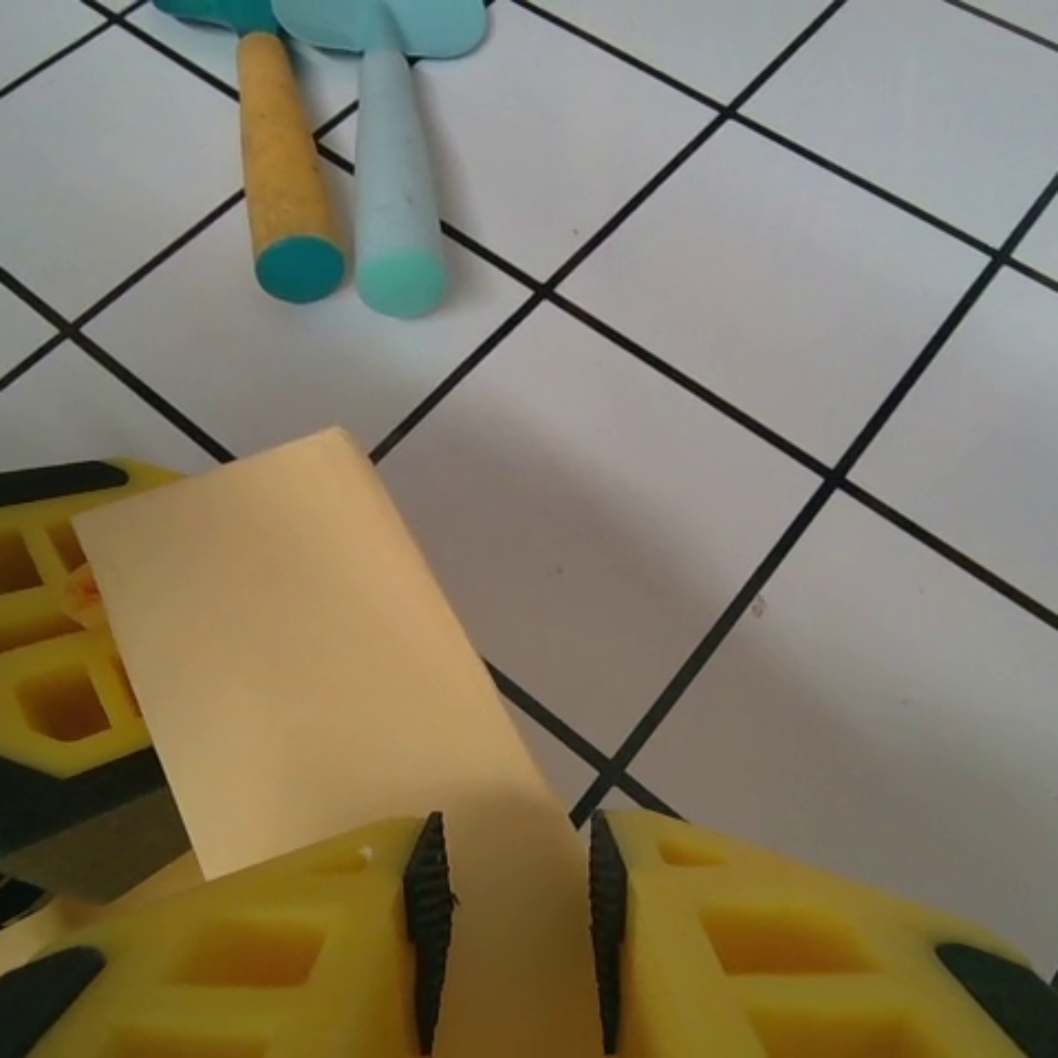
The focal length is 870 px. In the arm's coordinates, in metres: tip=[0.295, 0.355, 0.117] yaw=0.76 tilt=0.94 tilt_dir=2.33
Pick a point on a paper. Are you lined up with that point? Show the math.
Paper: pixel (298, 638)
Spot straight below the gripper: (514, 865)
Gap right in the picture: about -0.026 m
Gap up in the picture: about 0.028 m
Picture right, in the arm's axes = (cos(yaw), sin(yaw)) = (cos(0.76), sin(0.76)) = (0.725, 0.689)
Picture up, in the arm's axes = (-sin(yaw), cos(yaw)) = (-0.689, 0.725)
Move = gap right * picture right + gap up * picture up = -0.026 * (0.725, 0.689) + 0.028 * (-0.689, 0.725) = (-0.038, 0.002) m
New position = tip + move = (0.295, 0.355) + (-0.038, 0.002) = (0.257, 0.357) m
Length of the move = sqrt((-0.038)^2 + 0.002^2) = 0.038 m
Lined up (within 0.02 m)? 0.038 >= 0.02, so no
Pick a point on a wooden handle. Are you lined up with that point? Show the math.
Wooden handle: pixel (287, 177)
Spot straight below the gripper: (514, 865)
Gap right in the picture: about -0.061 m
Gap up in the picture: about 0.196 m
Picture right, in the arm's axes = (cos(yaw), sin(yaw)) = (cos(0.76), sin(0.76)) = (0.725, 0.689)
Picture up, in the arm's axes = (-sin(yaw), cos(yaw)) = (-0.689, 0.725)
Move = gap right * picture right + gap up * picture up = -0.061 * (0.725, 0.689) + 0.196 * (-0.689, 0.725) = (-0.179, 0.100) m
New position = tip + move = (0.295, 0.355) + (-0.179, 0.100) = (0.116, 0.455) m
Length of the move = sqrt((-0.179)^2 + 0.100^2) = 0.205 m
Lined up (within 0.02 m)? 0.205 >= 0.02, so no
